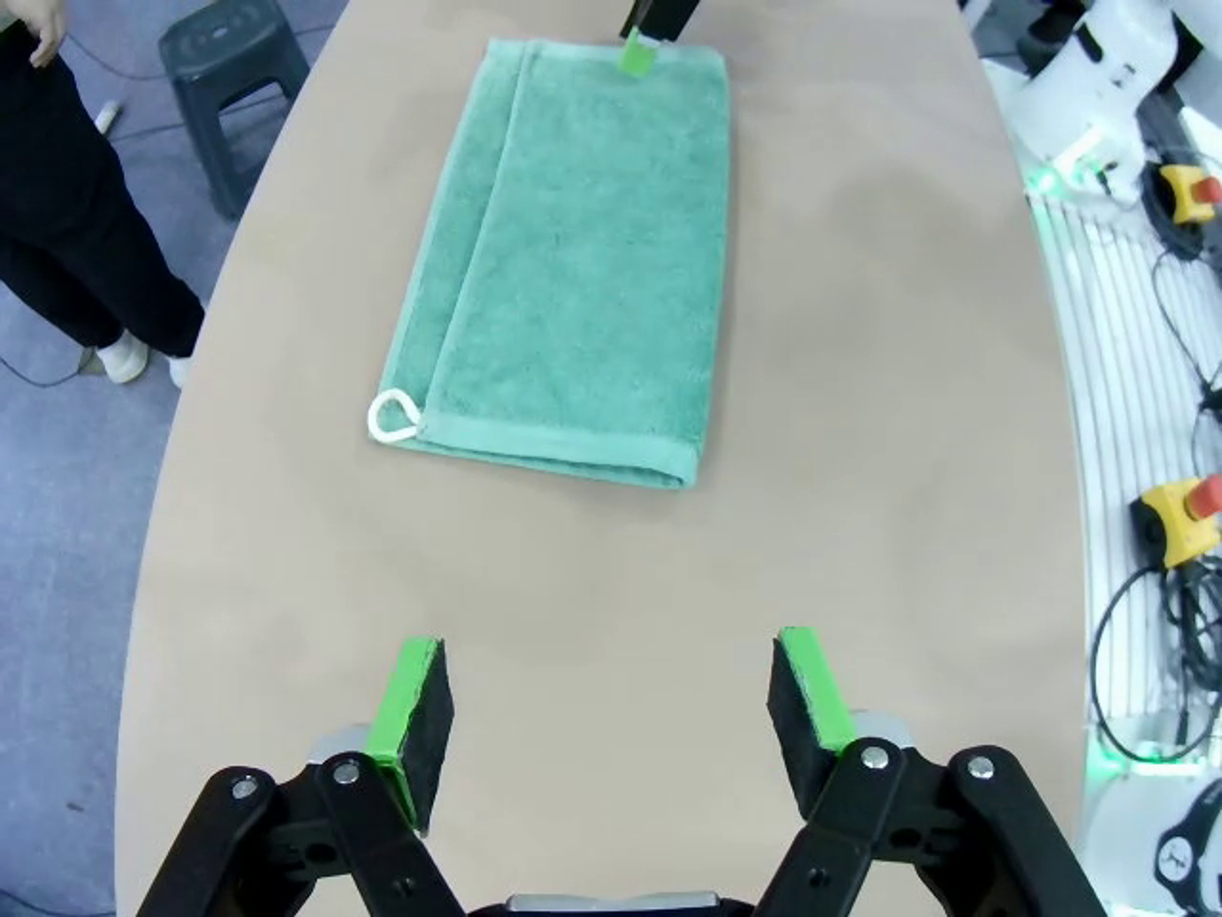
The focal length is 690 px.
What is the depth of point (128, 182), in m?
1.404
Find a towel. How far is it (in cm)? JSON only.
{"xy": [564, 266], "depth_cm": 41.5}
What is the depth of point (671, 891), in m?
0.320
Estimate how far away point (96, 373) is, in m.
1.267
